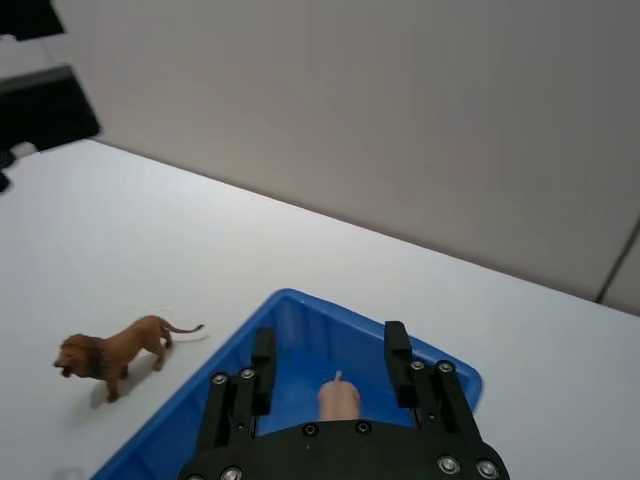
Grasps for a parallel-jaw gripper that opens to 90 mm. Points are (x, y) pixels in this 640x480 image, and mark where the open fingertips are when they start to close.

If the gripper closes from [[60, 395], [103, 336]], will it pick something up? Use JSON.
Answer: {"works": true}

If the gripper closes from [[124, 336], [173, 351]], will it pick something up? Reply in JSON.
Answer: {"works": true}

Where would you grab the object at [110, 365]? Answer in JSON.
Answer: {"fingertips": [[117, 330], [137, 364]]}

